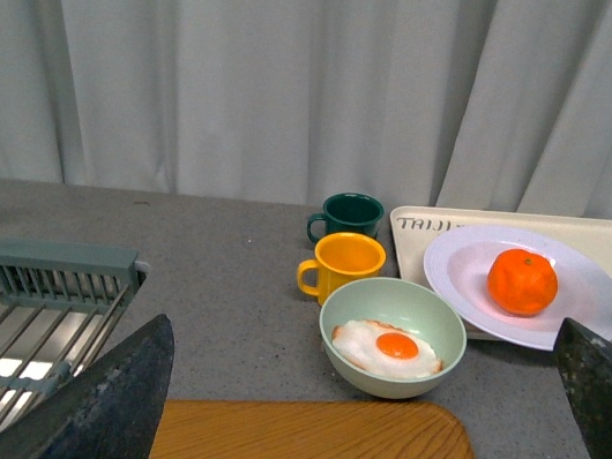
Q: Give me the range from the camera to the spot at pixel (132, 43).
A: 0.622 m
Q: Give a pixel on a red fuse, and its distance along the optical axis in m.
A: I can't answer that: there isn't a red fuse in the photo.
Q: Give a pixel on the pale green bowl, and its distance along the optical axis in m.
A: (346, 308), 0.458 m
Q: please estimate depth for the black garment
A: There isn't a black garment in this view.
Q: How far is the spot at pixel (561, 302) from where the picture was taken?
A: 0.533 m
